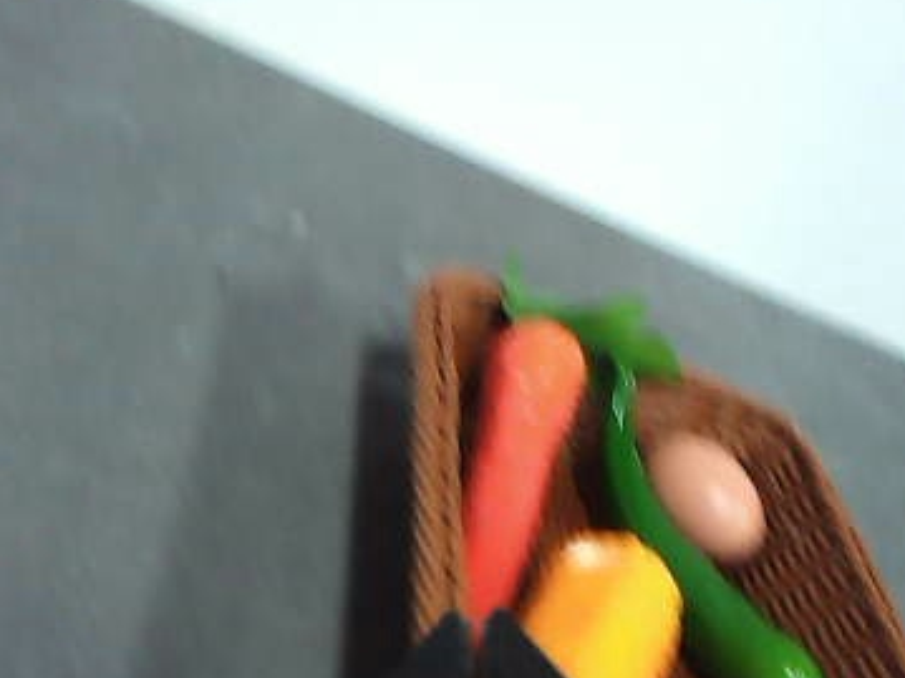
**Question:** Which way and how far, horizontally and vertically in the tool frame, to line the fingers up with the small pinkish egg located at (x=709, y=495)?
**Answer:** 0.093 meters right, 0.141 meters down.

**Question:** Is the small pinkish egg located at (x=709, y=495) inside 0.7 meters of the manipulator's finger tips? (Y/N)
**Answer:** Y.

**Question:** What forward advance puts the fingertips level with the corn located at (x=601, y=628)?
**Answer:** 0.186 meters.

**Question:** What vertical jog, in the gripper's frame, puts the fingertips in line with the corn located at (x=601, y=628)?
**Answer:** 0.121 meters down.

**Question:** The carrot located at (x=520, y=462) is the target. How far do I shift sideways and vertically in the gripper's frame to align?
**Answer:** 0.014 meters right, 0.103 meters down.

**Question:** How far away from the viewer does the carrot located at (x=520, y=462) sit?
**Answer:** 0.406 meters.

